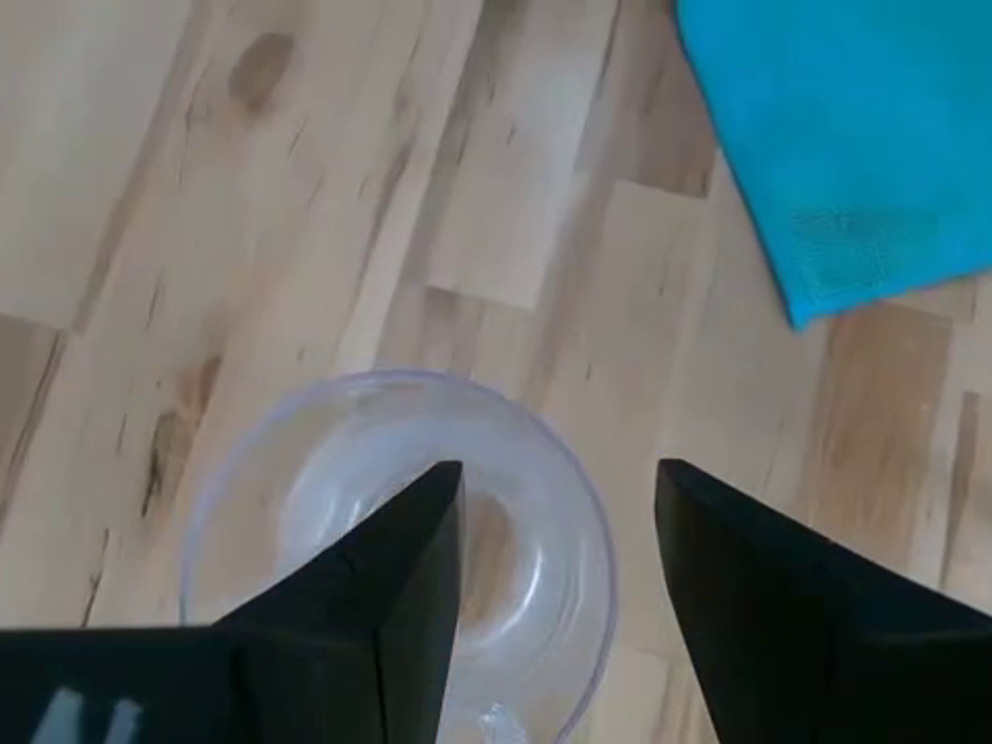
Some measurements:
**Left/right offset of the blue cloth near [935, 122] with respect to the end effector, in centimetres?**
Right by 13.2 cm

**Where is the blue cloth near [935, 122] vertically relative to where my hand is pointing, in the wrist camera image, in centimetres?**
Up by 5.6 cm

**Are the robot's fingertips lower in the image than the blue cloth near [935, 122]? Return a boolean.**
True

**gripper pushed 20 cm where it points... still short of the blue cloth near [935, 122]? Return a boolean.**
False

